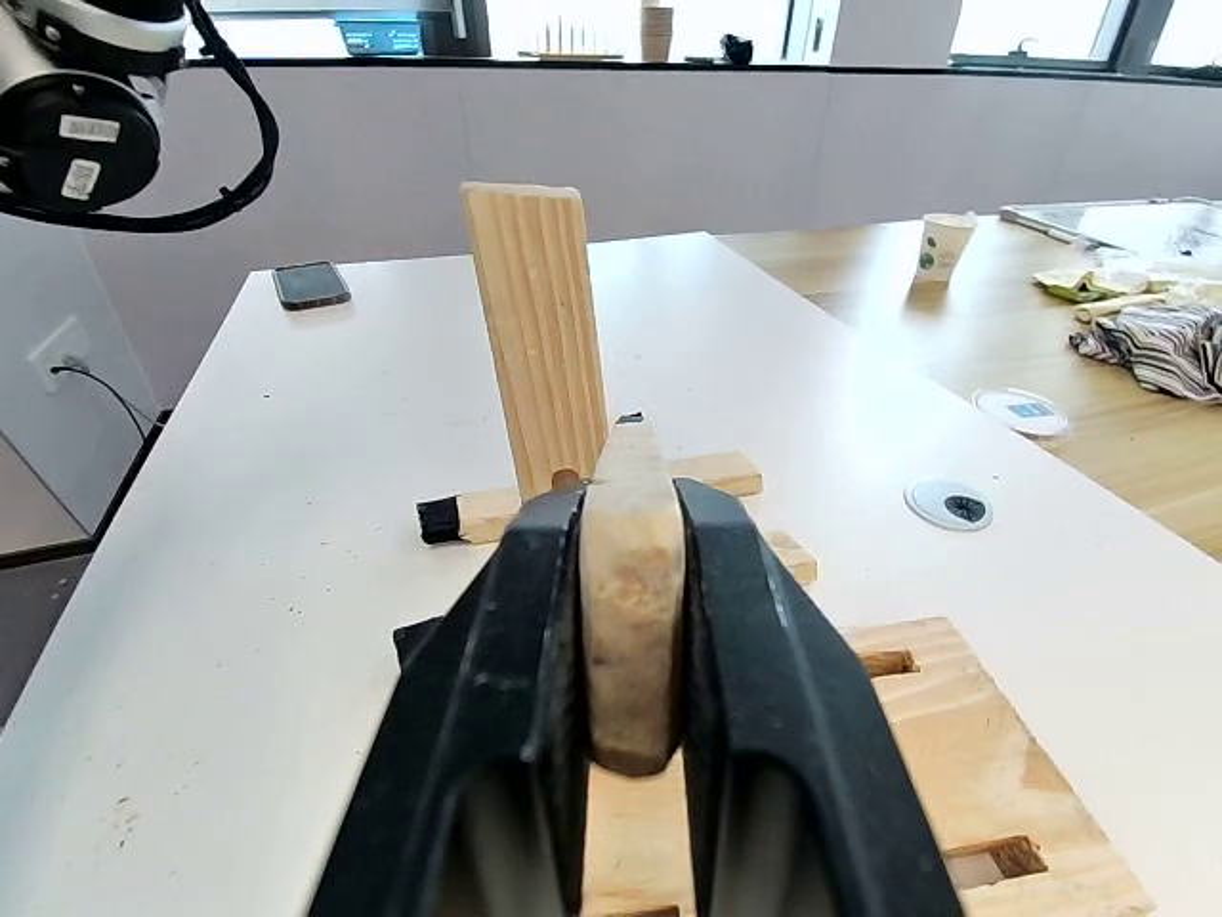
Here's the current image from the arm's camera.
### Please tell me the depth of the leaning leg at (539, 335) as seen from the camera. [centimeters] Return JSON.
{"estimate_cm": 19.5}

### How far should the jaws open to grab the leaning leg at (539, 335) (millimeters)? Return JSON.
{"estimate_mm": 36}

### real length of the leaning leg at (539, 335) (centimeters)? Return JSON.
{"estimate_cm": 9.6}

